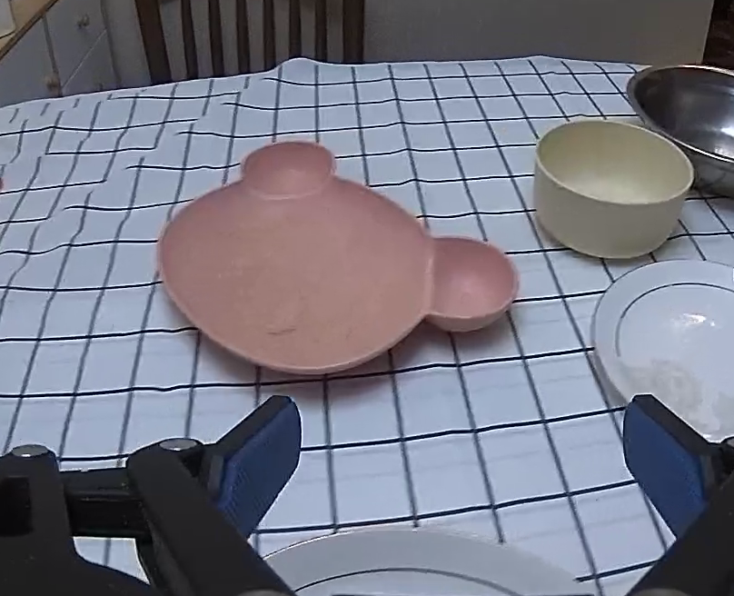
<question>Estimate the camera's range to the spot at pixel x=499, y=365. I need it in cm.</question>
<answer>38.6</answer>
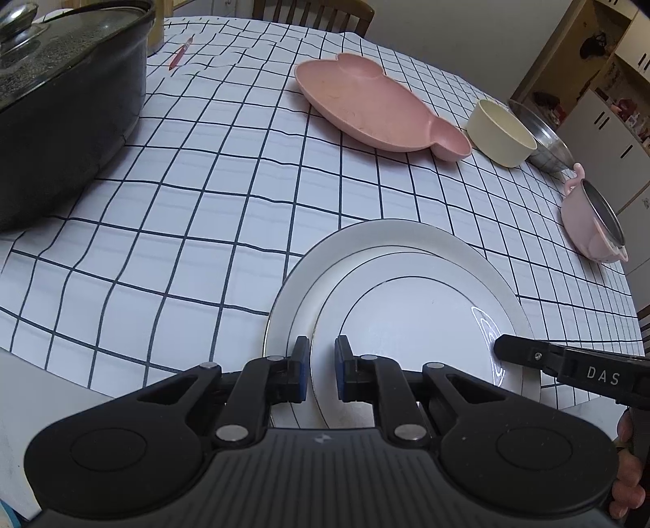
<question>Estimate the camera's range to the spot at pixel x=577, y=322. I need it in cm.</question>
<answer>27.3</answer>
